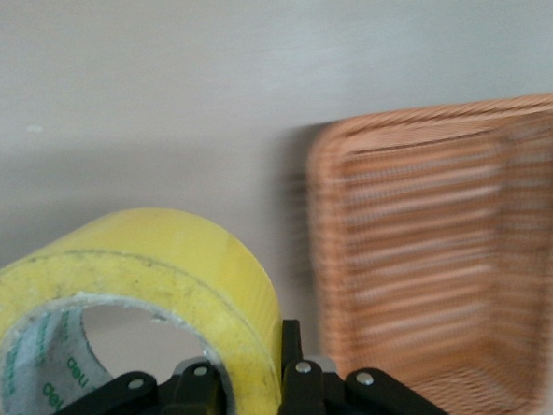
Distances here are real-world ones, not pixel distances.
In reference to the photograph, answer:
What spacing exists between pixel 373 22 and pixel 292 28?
0.227ft

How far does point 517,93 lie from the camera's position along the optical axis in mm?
339

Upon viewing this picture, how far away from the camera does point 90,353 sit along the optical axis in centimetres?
16.1

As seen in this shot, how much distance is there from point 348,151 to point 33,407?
263 millimetres

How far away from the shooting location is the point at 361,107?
0.312 meters

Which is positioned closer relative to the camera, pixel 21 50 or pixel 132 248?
pixel 132 248

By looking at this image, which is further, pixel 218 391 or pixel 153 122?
pixel 153 122

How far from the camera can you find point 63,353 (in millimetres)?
143

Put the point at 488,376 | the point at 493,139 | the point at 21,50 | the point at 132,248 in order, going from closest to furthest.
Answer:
the point at 132,248, the point at 21,50, the point at 493,139, the point at 488,376

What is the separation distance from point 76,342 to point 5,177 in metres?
0.188

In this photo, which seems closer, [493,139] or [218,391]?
[218,391]

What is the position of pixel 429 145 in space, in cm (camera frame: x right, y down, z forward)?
(14.1, -5.7, 32.9)

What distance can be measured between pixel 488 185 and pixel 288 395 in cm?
33.9

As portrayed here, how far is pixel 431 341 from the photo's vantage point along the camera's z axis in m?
0.390

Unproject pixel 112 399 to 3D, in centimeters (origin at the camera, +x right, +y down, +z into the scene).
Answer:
(-4.6, 5.4, 10.2)

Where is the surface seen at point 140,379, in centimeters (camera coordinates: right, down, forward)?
(-4.1, 5.3, 11.0)

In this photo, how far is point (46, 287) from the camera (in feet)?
0.343

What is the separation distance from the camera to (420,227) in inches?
13.78

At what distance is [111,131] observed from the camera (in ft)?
0.913

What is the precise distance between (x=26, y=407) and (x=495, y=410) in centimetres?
43.7

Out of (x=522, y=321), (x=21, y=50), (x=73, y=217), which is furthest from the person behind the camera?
(x=522, y=321)

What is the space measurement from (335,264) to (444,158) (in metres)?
0.153

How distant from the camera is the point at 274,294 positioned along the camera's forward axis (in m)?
0.151
